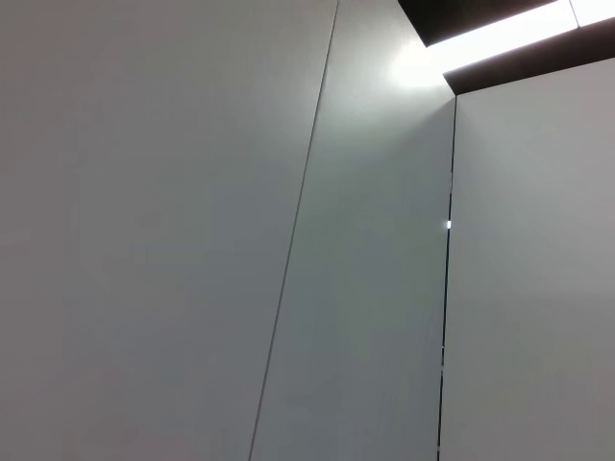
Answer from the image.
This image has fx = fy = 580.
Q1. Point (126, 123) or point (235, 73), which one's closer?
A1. Point (126, 123) sits closer.

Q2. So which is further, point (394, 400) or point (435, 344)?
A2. Point (435, 344) lies farther out.

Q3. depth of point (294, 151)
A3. 0.643 m from the camera.

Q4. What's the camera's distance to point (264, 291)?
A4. Roughly 0.580 m.

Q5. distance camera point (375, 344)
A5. The camera is 0.767 m from point (375, 344).

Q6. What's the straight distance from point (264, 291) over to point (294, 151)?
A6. About 0.164 m.

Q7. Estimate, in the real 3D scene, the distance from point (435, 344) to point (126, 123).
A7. ~0.658 m

